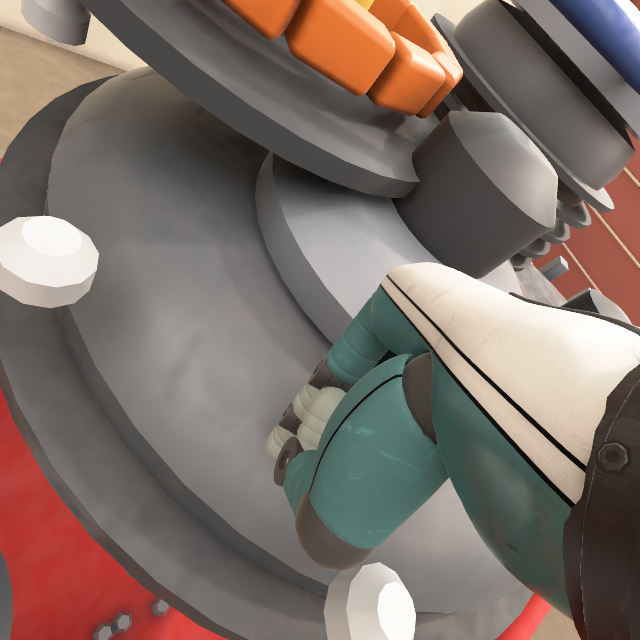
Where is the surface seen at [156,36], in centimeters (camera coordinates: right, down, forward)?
(-7.3, -12.7, 18.4)

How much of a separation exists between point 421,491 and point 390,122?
29.3 cm

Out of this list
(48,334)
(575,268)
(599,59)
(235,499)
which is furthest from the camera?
(575,268)

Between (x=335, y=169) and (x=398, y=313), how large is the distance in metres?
0.145

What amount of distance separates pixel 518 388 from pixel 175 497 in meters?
0.211

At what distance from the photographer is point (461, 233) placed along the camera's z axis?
0.898 ft

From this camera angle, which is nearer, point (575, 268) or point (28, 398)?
point (28, 398)

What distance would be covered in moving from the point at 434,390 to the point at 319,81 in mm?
256

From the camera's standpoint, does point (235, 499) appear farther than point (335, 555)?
Yes

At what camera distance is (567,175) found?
42.9 centimetres

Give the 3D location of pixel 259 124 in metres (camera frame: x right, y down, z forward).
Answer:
(-0.030, -0.098, 0.205)

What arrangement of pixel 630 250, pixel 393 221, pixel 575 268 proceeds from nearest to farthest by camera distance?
pixel 393 221 → pixel 630 250 → pixel 575 268

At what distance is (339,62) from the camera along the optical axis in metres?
0.225

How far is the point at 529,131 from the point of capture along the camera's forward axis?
428mm

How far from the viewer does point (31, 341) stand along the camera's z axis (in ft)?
0.760

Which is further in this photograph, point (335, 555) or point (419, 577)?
point (419, 577)

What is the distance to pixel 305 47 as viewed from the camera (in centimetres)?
21.5

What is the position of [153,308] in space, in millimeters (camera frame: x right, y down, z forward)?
(-90, -6, 220)

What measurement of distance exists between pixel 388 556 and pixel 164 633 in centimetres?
67.7

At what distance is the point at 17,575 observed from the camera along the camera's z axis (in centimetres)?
62.7

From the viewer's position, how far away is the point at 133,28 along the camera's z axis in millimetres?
184

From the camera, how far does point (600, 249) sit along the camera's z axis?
2.281m

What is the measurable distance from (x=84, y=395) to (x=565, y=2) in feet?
1.094
